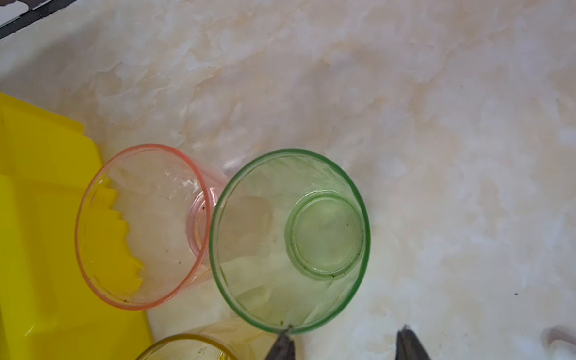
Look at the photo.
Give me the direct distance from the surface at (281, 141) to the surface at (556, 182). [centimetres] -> 20.6
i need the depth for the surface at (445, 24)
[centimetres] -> 23.8
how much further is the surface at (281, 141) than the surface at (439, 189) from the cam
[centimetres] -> 4.9
